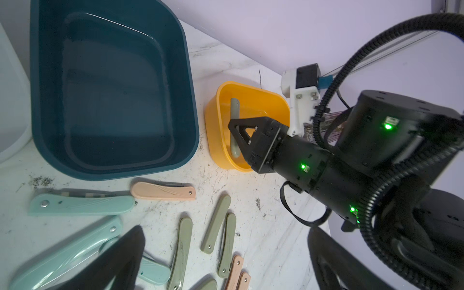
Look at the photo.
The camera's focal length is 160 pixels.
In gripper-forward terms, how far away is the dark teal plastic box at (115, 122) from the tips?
158mm
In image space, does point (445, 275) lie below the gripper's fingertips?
yes
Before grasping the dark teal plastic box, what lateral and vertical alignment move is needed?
left: 162mm and up: 7mm
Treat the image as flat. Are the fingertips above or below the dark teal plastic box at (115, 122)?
below
